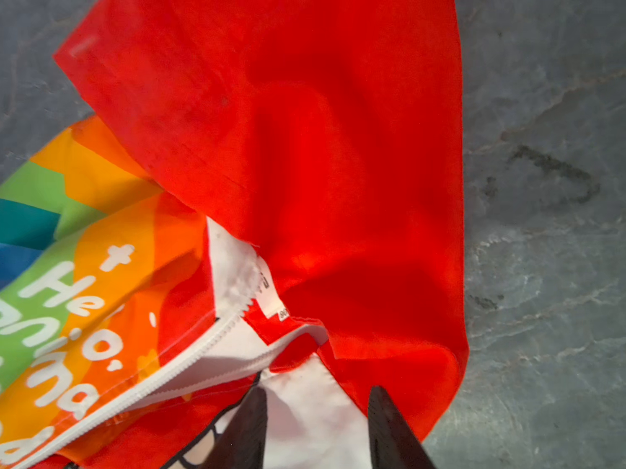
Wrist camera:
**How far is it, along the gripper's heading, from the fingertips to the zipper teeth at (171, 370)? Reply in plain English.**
Projected onto the approach axis, the distance from the fingertips to the zipper teeth at (171, 370) comes to 0.042 metres.

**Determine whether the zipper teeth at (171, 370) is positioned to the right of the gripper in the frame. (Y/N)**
N

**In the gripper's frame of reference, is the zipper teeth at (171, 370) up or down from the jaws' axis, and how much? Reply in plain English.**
The up/down move of the end effector in its own frame that lines it up with the zipper teeth at (171, 370) is 0.035 metres down.

